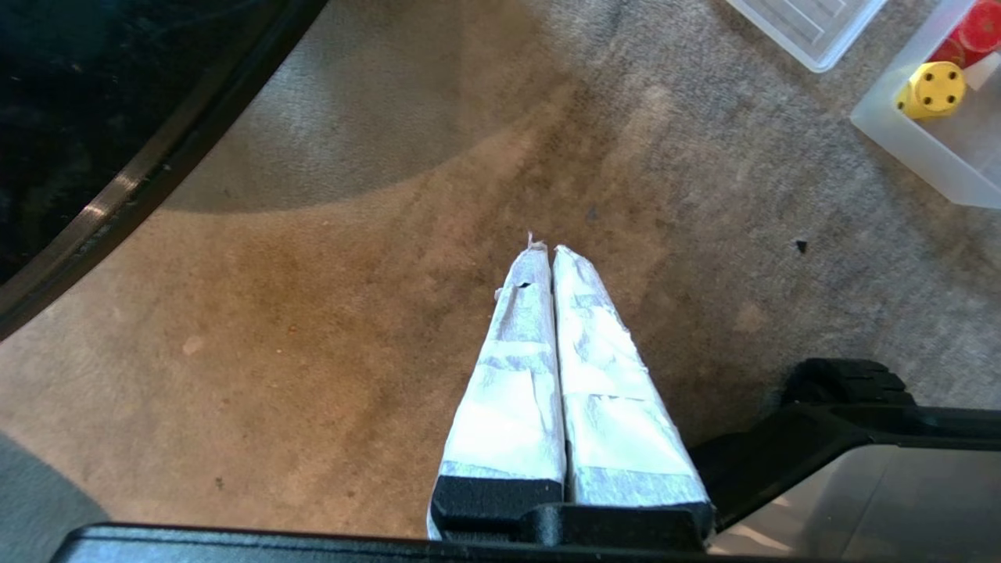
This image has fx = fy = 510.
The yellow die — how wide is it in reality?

5.4 cm, roughly.

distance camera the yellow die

Approximately 48.8 cm.

